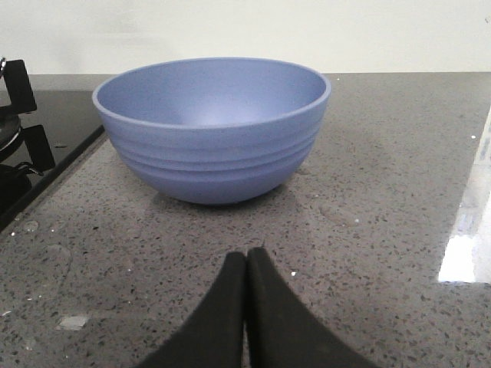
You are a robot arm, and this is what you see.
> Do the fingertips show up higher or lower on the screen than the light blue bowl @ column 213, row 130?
Lower.
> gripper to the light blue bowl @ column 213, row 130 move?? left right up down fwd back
Left: 0.7 inches, up: 1.1 inches and forward: 3.3 inches.
